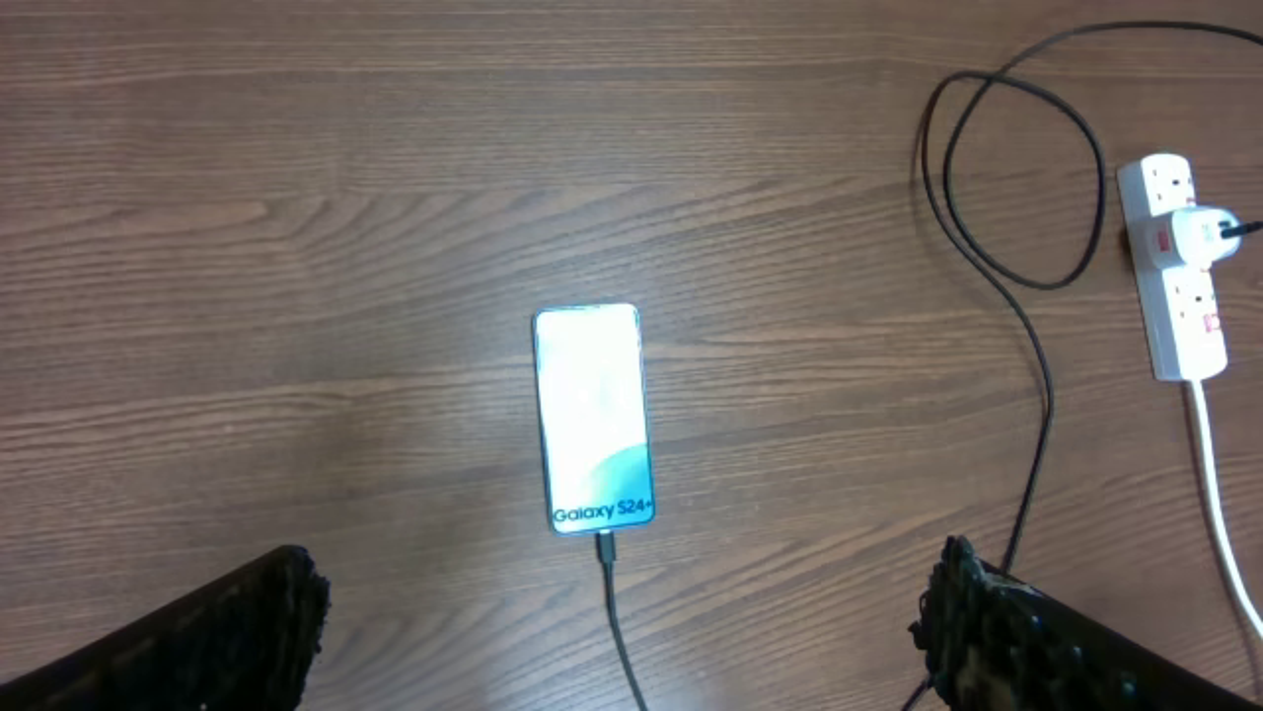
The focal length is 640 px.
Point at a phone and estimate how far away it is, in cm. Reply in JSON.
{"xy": [589, 366], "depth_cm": 45.5}
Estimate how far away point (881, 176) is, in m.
0.533
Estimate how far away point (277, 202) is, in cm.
42.1
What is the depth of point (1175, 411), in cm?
59.1
